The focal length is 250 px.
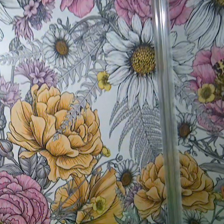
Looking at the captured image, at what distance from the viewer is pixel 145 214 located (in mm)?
1074

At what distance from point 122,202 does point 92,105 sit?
37.4cm

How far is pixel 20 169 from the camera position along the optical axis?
2.331 feet

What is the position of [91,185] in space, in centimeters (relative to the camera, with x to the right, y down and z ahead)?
(-7.6, 24.4, 89.0)

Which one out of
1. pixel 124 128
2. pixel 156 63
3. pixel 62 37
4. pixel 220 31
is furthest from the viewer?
pixel 156 63

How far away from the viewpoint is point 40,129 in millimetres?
752

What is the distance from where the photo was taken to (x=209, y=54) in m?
0.942

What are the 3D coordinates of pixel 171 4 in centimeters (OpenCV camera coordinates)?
(17.4, -33.2, 99.5)

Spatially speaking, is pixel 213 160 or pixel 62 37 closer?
pixel 62 37

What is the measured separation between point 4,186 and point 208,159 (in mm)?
711

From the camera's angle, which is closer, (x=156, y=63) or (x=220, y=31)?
(x=220, y=31)

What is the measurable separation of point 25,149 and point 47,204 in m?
0.194

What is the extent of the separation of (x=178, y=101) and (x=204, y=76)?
0.394ft

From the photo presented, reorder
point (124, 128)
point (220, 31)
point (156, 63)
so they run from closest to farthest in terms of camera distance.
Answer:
point (220, 31) < point (124, 128) < point (156, 63)

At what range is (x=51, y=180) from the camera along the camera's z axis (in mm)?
784

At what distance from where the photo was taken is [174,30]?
1.007 meters

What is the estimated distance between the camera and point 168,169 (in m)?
1.120

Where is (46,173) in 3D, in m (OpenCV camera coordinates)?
(-0.207, 0.182, 0.772)

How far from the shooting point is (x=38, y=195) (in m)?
0.755

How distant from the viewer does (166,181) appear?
1.133 m

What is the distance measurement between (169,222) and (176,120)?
0.411 m

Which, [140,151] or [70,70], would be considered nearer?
[70,70]

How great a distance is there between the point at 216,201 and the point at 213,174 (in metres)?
0.099
